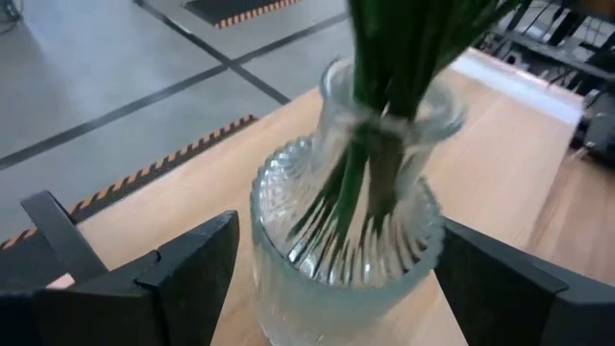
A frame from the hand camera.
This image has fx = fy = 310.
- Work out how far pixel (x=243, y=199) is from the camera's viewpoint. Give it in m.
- 0.197 meters.
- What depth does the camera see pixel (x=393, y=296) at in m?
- 0.095 meters.
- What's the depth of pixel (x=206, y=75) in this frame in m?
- 1.906 meters.
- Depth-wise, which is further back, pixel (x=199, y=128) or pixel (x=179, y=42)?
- Pixel (x=179, y=42).
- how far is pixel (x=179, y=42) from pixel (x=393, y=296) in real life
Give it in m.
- 2.395 meters.
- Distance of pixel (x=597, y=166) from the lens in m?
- 0.486 meters.
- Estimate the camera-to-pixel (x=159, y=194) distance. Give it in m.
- 0.190 meters.
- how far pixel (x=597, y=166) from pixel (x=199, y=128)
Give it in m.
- 1.556 meters.
